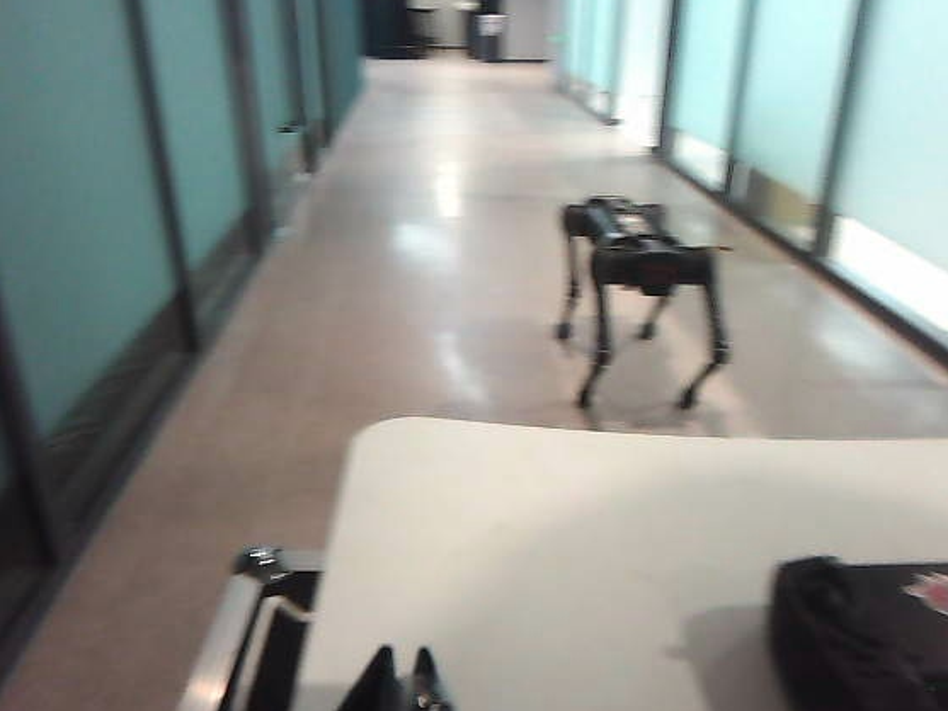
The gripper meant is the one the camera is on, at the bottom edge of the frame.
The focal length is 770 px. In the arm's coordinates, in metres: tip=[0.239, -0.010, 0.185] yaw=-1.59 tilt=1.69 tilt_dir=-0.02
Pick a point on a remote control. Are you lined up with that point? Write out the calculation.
Remote control: at (887, 647)
Going straight down, the gripper lands: below the image
Error right in the image ≈ 0.194 m
Error up in the image ≈ 0.215 m
Image right, in the arm's axes = (cos(yaw), sin(yaw)) = (cos(-1.59), sin(-1.59)) = (-0.019, -1.000)
Image up, in the arm's axes = (-sin(yaw), cos(yaw)) = (1.000, -0.019)
Move = error right * image right + error up * image up = 0.194 * (-0.019, -1.000) + 0.215 * (1.000, -0.019) = (0.211, -0.198) m
New position = tip + move = (0.239, -0.010) + (0.211, -0.198) = (0.450, -0.208) m
Distance to move = sqrt(0.211^2 + (-0.198)^2) = 0.289 m
Lined up (within 0.02 m)? 0.289 >= 0.02, so no
